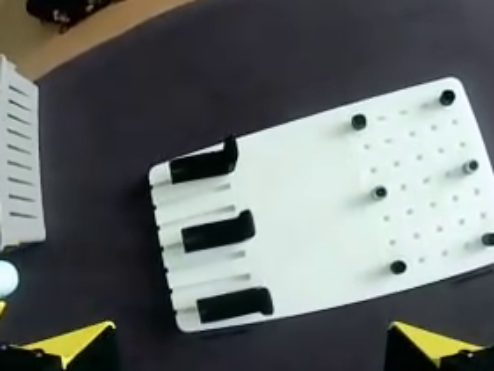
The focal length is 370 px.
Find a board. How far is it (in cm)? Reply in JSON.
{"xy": [426, 187], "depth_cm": 27.9}
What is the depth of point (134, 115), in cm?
36.9
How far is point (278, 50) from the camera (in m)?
0.333
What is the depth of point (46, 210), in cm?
39.3
